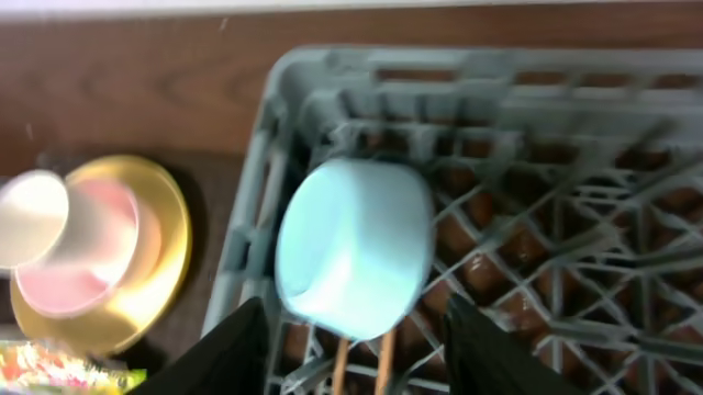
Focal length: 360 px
To center the grey rack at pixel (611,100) on the gripper's axis, what sideways and vertical motion is required in inches?
Answer:
6.8 inches to the right and 1.3 inches up
Move the end effector until it points at the plate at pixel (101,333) — how far in each direction, sideways and vertical in inches?
Answer:
8.7 inches to the left and 6.7 inches down
What depth does the camera see the white bowl at pixel (355,250) at in inches?
Answer:
roughly 7.3 inches
I want to know how far the grey rack is from the camera. Give it in inches.
Answer:
roughly 9.1 inches
Are you pointing at the white bowl at pixel (355,250) closely enough that the miss is under 2 inches? (yes/no)
Answer:
yes
